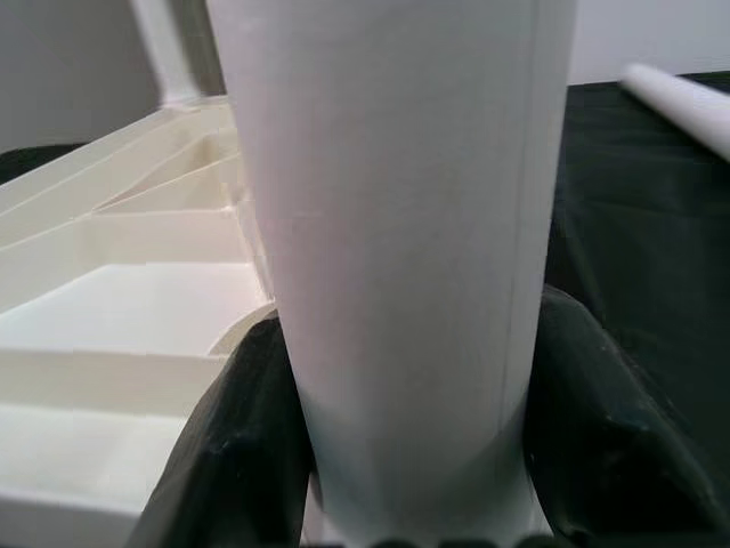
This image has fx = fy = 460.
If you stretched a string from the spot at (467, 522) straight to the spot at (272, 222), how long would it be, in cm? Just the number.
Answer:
5.2
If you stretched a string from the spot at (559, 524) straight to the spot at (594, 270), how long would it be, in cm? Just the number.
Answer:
22.0
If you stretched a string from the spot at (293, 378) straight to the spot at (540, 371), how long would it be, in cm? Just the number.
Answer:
3.5
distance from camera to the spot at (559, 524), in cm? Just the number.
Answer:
6.2
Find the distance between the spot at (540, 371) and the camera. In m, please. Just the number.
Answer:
0.063
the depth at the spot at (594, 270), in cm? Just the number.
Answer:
25.4
